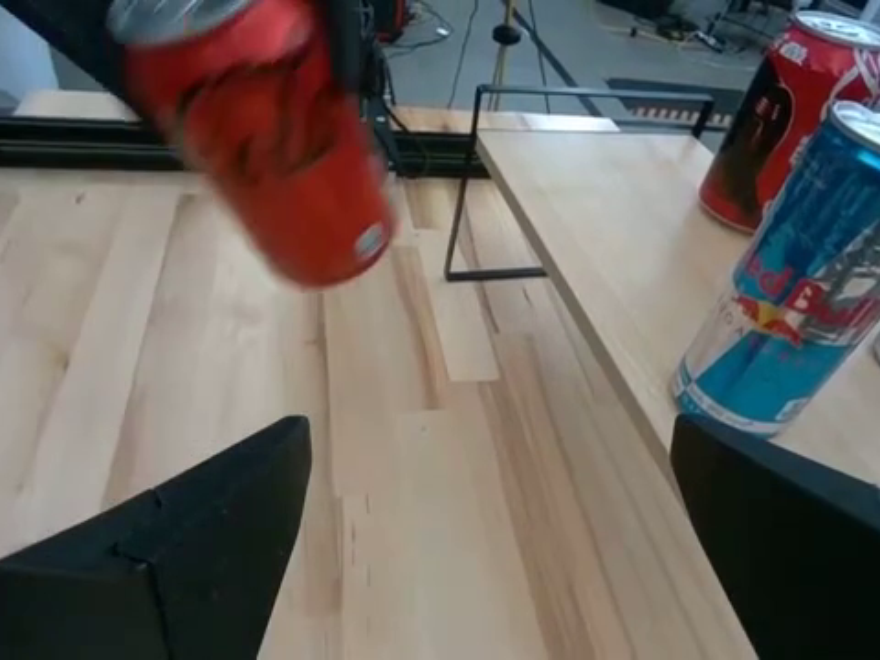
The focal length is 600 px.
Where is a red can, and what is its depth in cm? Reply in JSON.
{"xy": [230, 74], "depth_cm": 17.6}
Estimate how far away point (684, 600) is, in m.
0.362
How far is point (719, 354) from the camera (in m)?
0.245
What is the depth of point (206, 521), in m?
0.069
